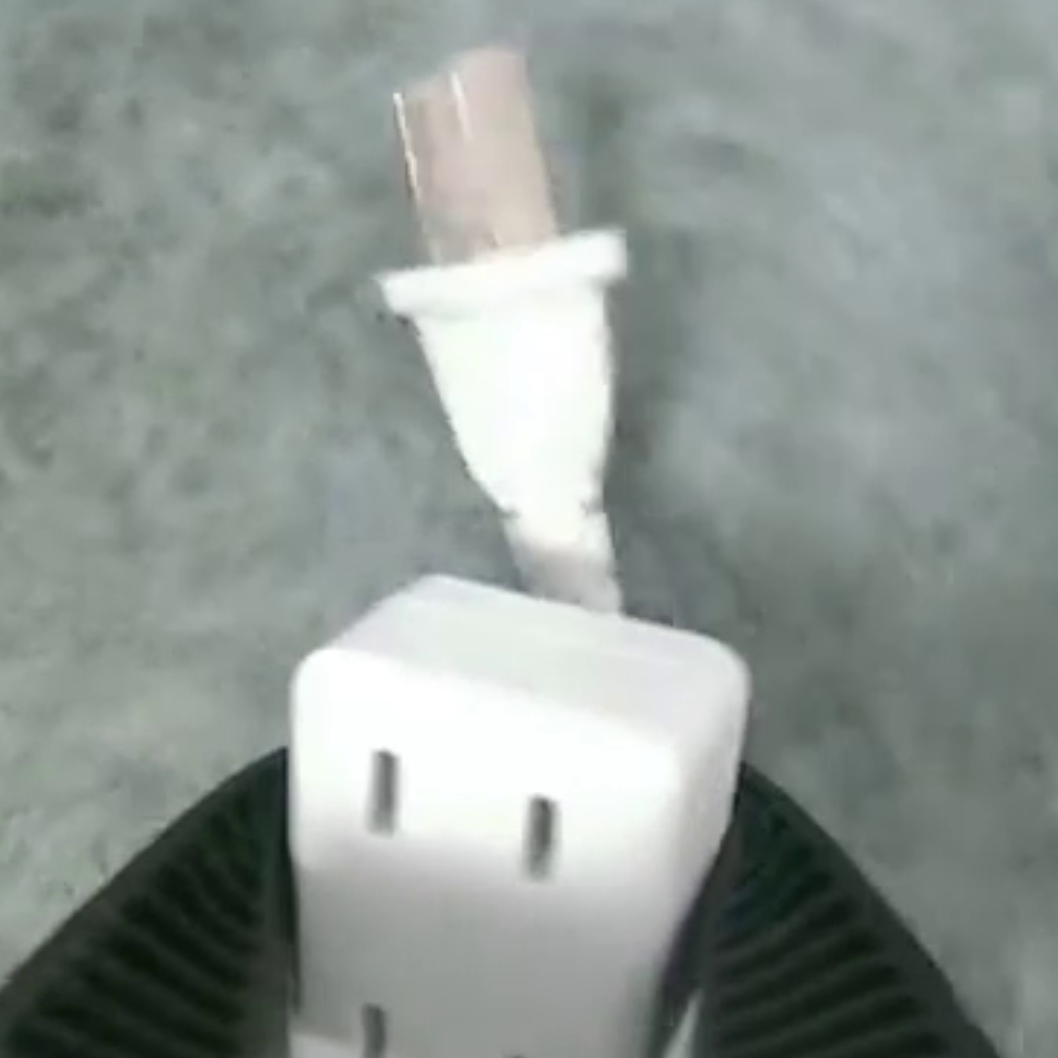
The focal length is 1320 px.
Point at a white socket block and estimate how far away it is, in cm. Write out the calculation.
Position in the image: (511, 800)
Edges: (295, 882), (667, 952)
Apparent size = √((667 − 295)² + (952 − 882)²) = 379 px
True size ≈ 3.0 cm
Depth = focal length × true size ÷ apparent size = 1320 × 3.0 ÷ 379 = 10.4 cm
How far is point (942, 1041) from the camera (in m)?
0.088
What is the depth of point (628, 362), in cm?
13.7
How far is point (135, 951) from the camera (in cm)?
9.5
